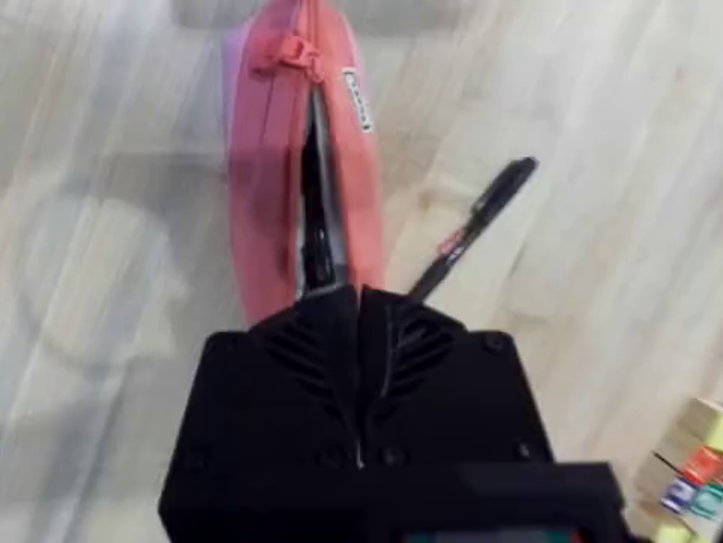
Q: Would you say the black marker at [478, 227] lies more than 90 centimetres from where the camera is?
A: No.
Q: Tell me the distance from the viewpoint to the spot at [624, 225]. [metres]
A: About 0.416 metres.
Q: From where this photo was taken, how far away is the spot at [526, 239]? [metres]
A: About 0.400 metres.
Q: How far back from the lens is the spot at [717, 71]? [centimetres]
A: About 40.4 centimetres.
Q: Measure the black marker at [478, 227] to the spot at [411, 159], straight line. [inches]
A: About 2.6 inches.
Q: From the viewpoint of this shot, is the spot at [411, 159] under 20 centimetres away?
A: No.
